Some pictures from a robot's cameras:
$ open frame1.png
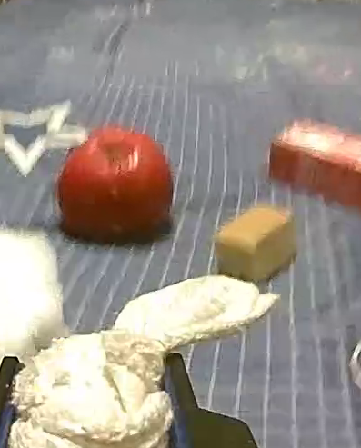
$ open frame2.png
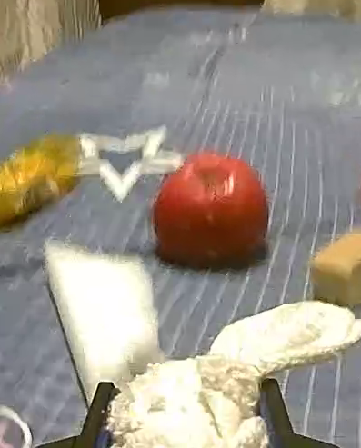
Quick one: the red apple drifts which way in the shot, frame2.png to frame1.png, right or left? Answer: left
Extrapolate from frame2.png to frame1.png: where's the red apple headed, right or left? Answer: left
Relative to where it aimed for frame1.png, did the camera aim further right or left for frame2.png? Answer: left
